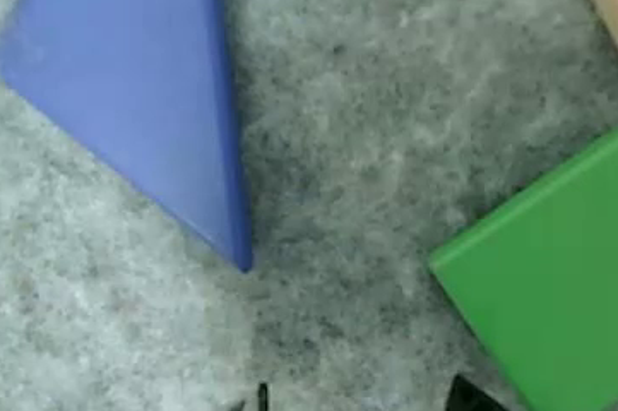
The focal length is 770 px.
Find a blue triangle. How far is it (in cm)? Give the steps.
Location: (139, 60)
Edges: (23, 97), (232, 73)
Size in the image = √((232 - 23)² + (97 - 73)²) = 210 px
True size ≈ 3.0 cm
Distance = focal length · true size / size in the image = 770 · 3.0 / 210 = 11.0 cm
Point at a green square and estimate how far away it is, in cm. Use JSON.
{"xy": [582, 281], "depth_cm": 11.9}
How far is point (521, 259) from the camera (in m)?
0.12
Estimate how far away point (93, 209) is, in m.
0.12
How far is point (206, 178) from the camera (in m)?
0.12
